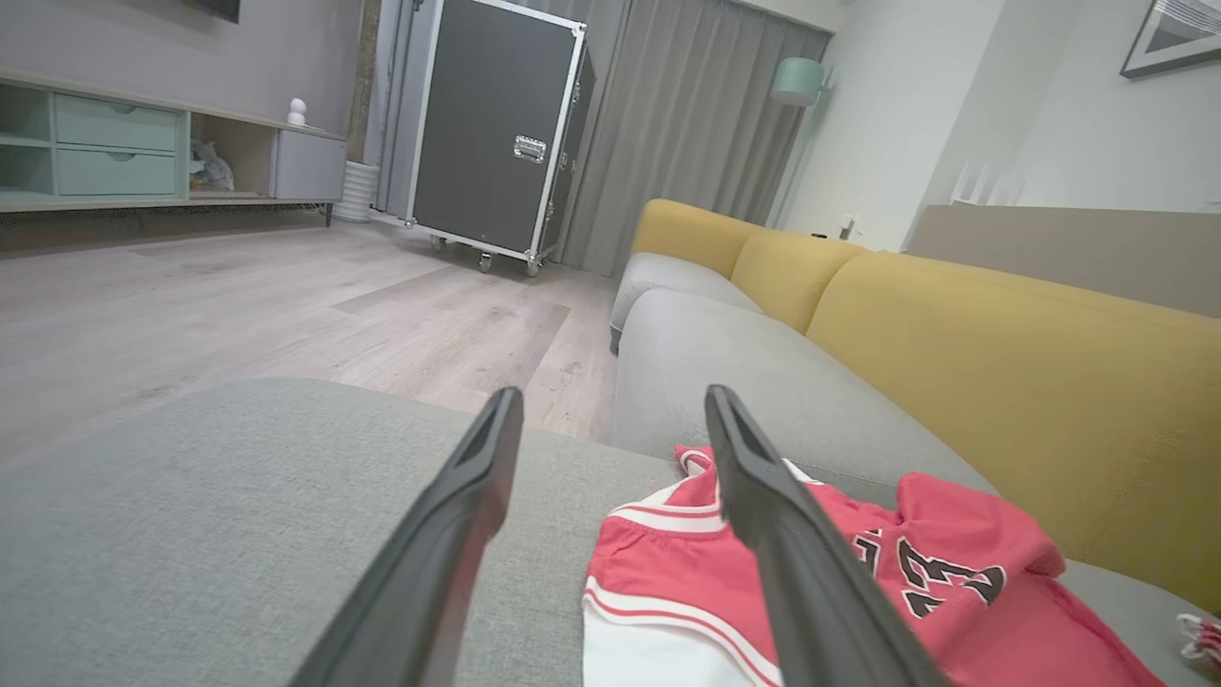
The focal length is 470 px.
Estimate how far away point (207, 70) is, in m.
1.918
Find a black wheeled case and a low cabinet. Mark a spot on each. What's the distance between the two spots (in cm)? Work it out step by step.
Black wheeled case: pixel (496, 134), depth: about 233.9 cm
Low cabinet: pixel (143, 153), depth: about 144.8 cm
Difference in the image plane: about 106.6 cm
Depth difference = 233.9 - 144.8 = 89.1 cm
Distance = sqrt(difference in the image plane^2 + depth difference^2) = sqrt(106.6^2 + 89.1^2) = 138.9 cm
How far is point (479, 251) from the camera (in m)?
2.963
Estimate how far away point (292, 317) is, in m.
1.363
